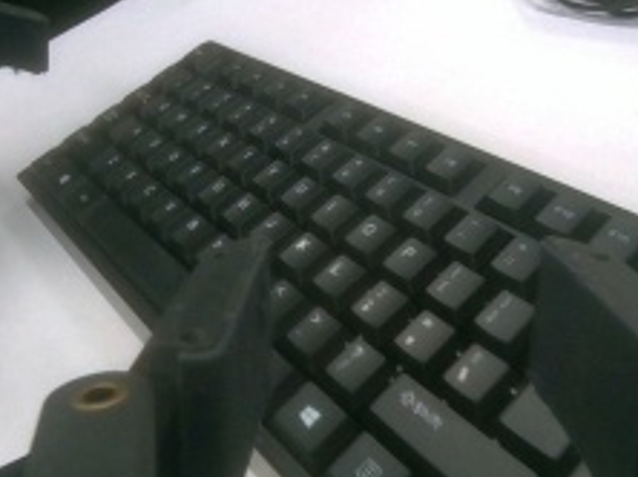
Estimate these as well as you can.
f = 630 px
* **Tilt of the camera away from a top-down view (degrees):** 47
